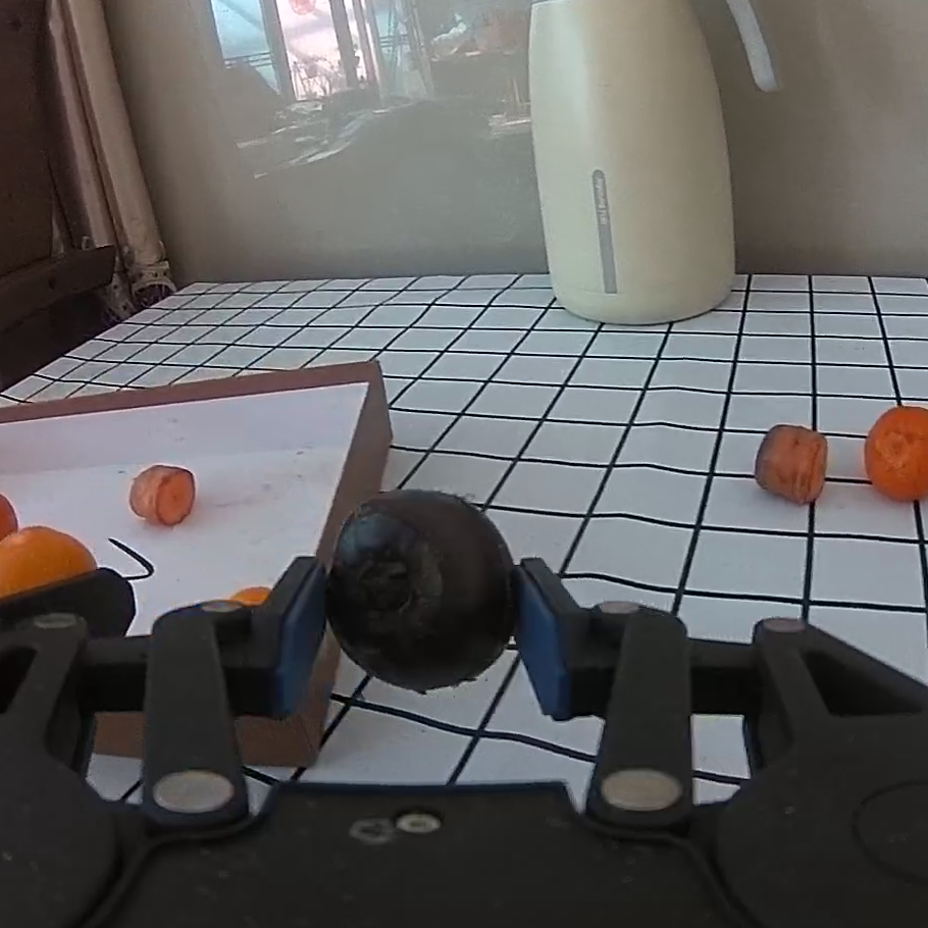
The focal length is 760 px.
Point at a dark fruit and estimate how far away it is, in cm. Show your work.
Location: (418, 593)
Opposite edges: (421, 492), (421, 690)
Span in pixels = 690 − 492 = 198 px
Actual span ≈ 3.7 cm
Distance from the camera = focal length × actual span ÷ span in pixels = 760 × 3.7 ÷ 198 = 14.2 cm
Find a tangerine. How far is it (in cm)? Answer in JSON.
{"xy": [906, 450], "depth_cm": 25.8}
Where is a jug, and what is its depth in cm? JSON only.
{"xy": [622, 82], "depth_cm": 42.3}
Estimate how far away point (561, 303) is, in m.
0.53
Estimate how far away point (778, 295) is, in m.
0.49
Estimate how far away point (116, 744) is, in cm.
21.1
